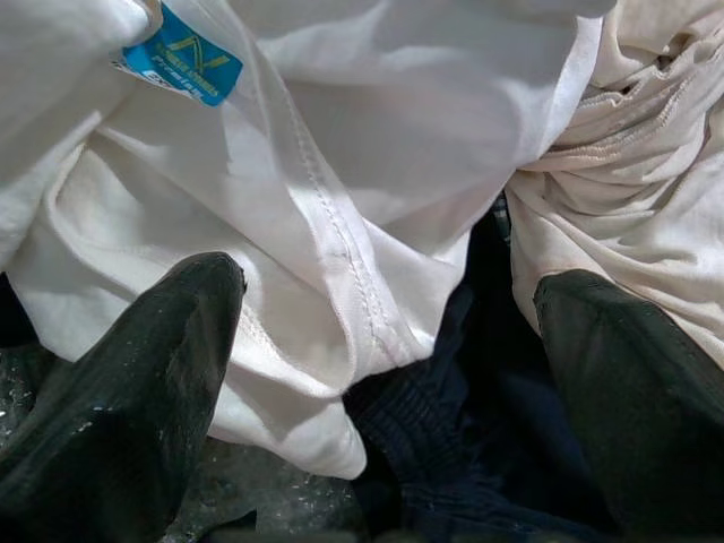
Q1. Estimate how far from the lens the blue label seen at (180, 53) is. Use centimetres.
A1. 12.9

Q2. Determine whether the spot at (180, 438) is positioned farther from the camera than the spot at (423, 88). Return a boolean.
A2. False

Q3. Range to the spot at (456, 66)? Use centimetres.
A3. 12.1

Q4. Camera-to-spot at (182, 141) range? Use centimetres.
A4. 14.1

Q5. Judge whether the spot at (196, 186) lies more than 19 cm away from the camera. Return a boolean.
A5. False

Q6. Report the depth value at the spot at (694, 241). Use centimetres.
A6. 19.1

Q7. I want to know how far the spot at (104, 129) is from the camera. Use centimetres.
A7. 14.0

